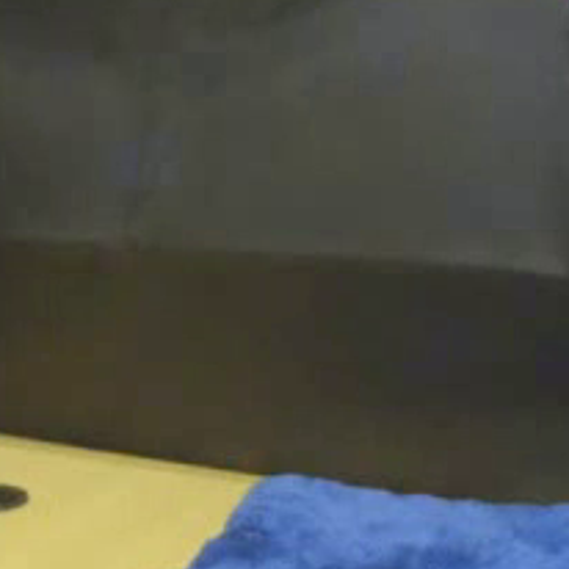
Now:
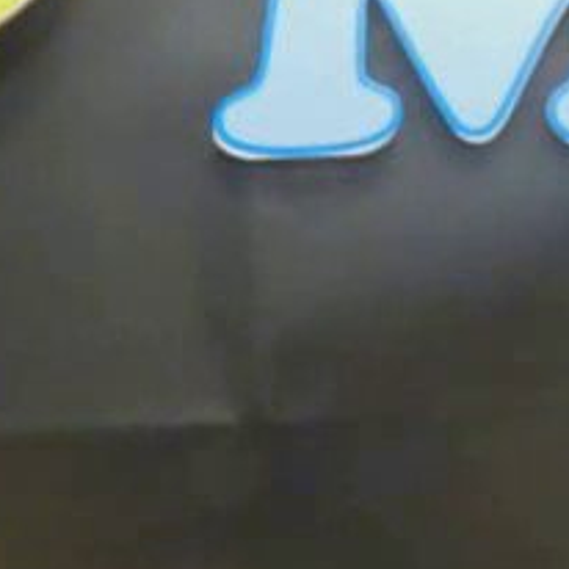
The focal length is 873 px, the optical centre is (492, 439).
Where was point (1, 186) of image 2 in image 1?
[349, 29]
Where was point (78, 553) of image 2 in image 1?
[376, 390]
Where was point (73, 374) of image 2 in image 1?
[405, 216]
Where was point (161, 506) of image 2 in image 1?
[472, 353]
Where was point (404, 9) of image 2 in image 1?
out of view
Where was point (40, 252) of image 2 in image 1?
[385, 97]
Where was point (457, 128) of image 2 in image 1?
out of view
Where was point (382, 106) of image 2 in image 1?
out of view
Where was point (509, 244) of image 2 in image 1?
out of view
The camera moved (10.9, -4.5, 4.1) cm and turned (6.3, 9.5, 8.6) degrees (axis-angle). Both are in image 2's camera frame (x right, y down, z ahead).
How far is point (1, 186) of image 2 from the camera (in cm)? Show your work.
Match in image 1: (349, 29)
Lens distortion: too large to triangulate
Depth by eye ≈ 54.1 cm
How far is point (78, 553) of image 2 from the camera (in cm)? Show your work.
Match in image 1: (376, 390)
Lens distortion: too large to triangulate
Depth by eye ≈ 58.3 cm
